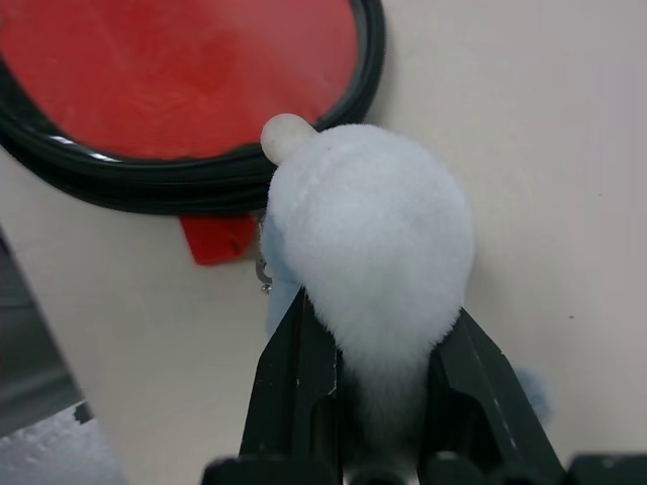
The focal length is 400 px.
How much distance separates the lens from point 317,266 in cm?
6.3

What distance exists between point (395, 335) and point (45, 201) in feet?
0.475

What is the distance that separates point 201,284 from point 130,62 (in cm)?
9.1

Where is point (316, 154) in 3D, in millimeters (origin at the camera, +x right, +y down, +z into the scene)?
(0, -16, 71)

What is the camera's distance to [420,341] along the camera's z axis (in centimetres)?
6.3

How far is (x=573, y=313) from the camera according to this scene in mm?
166

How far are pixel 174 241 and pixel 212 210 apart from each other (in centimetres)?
2.1

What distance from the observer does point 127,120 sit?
14.5 cm

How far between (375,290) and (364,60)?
0.136 metres

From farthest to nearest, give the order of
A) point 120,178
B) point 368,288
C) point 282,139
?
point 120,178 → point 282,139 → point 368,288

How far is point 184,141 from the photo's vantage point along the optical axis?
0.147m

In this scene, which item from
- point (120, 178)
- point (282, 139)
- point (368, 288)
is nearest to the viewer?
point (368, 288)

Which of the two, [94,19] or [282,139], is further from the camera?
[94,19]

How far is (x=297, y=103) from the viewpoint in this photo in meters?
0.163

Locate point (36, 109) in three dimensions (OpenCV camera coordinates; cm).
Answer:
(-10.3, -4.9, 14.3)

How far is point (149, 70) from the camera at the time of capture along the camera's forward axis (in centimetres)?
15.5

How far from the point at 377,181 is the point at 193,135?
10.6cm

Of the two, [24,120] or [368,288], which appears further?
[24,120]

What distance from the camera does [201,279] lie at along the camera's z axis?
147 mm

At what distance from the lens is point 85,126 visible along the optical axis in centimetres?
14.2

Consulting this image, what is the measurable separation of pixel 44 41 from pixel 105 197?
0.069 m

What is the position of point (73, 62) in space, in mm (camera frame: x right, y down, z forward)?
(-94, -70, 151)

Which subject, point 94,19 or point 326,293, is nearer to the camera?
point 326,293
